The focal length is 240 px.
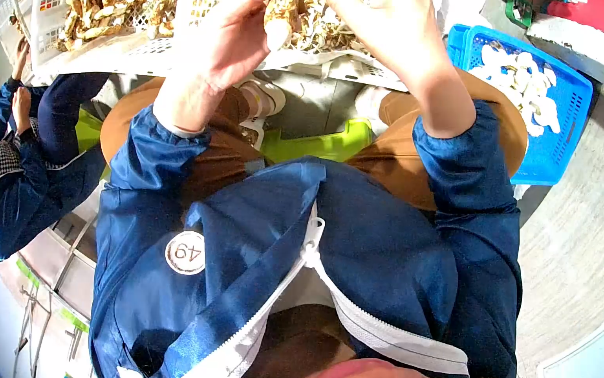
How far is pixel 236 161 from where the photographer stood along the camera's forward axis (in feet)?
1.305

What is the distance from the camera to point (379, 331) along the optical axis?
0.296 feet

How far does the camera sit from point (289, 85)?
706 millimetres

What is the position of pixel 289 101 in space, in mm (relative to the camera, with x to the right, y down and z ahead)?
(-42, -285, 752)

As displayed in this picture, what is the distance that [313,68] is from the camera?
37.0 cm

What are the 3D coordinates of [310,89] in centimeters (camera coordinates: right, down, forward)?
(2.4, -30.8, 71.1)

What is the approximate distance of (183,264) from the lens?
0.440 ft

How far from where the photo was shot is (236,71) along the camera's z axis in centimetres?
21.0

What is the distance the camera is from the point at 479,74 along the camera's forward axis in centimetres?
44.2

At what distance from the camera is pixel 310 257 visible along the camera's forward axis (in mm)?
126

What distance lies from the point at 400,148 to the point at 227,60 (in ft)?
0.942

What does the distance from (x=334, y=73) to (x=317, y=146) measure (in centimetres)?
34.4

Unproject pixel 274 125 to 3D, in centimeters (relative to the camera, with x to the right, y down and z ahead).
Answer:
(-9.4, -21.4, 80.3)

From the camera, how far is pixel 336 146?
2.241 ft
